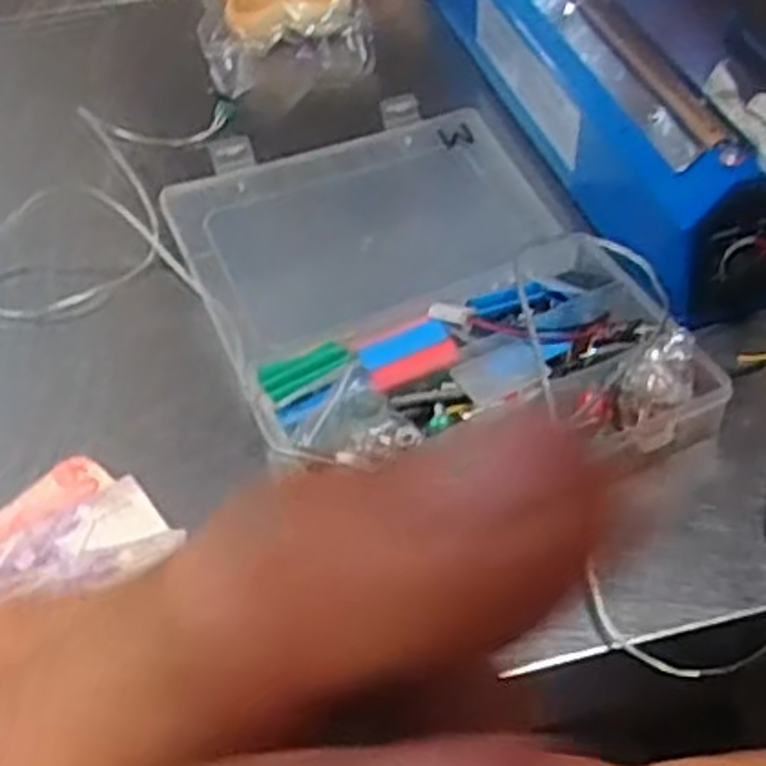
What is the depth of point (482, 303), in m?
0.533
